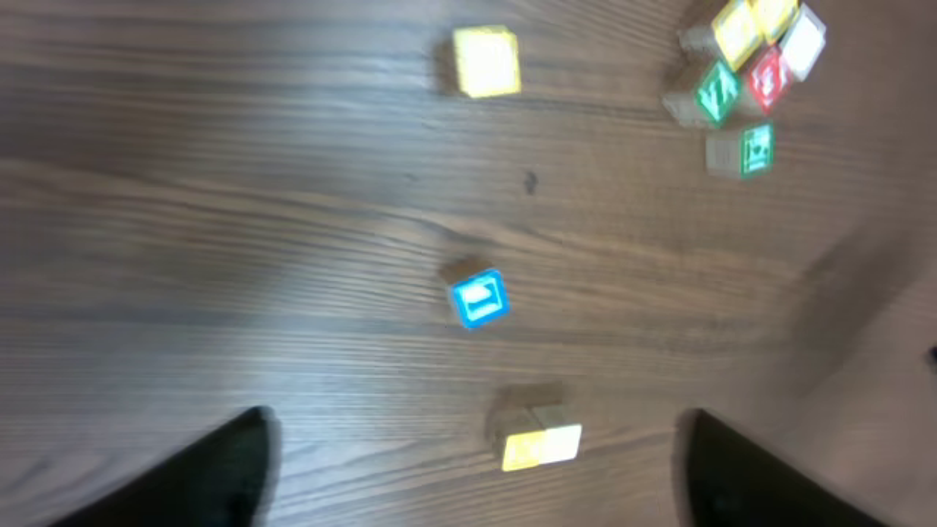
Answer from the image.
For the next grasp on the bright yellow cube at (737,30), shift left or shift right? right
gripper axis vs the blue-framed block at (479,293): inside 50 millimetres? No.
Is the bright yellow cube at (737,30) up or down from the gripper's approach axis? up
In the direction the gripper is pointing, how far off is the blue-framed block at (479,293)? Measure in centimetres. 17.7
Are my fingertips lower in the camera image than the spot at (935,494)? No.
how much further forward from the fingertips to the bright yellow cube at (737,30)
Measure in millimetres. 257
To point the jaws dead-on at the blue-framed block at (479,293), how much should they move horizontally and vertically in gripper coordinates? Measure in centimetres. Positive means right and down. [0.6, 6.8]
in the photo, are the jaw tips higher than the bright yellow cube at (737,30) No.
